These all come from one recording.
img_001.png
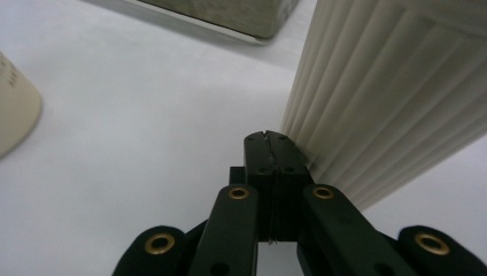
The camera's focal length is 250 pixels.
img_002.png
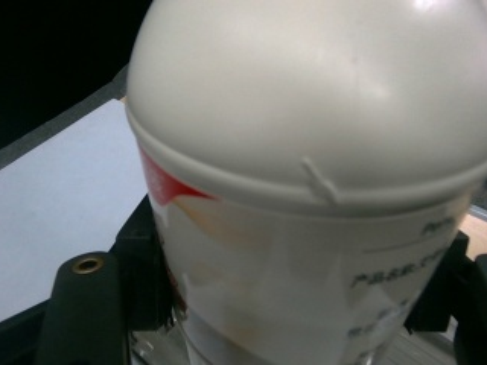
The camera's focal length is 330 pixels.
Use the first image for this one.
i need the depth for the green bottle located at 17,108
The distance between the camera and the green bottle located at 17,108 comes out to 0.143 metres.
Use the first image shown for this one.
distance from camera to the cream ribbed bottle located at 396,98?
Relative to the camera, the cream ribbed bottle located at 396,98 sits at a depth of 0.059 metres.
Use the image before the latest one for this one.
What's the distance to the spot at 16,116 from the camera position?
The distance from the camera to the spot at 16,116 is 0.143 metres.
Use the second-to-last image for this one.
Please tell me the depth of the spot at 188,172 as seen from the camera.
The spot at 188,172 has a depth from the camera of 0.145 metres.
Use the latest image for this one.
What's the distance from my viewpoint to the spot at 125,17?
The spot at 125,17 appears at a camera distance of 1.364 metres.
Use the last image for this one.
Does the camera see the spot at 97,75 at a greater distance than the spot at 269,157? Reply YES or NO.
YES
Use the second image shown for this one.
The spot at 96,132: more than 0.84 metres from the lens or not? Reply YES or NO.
NO
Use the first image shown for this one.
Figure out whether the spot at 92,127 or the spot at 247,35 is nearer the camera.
For the spot at 247,35 versus the spot at 92,127, closer to the camera is the spot at 92,127.
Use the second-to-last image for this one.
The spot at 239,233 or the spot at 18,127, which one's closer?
The nearer to the camera, of the spot at 18,127 and the spot at 239,233, is the spot at 239,233.
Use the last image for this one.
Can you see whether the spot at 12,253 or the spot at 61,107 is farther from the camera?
When the spot at 12,253 and the spot at 61,107 are compared by camera distance, the farther is the spot at 61,107.
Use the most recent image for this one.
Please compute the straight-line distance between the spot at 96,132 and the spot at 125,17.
The spot at 96,132 and the spot at 125,17 sit about 1.178 metres from each other.
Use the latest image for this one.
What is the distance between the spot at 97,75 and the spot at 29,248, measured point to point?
In the real scene, the spot at 97,75 and the spot at 29,248 are separated by 1.248 metres, point to point.
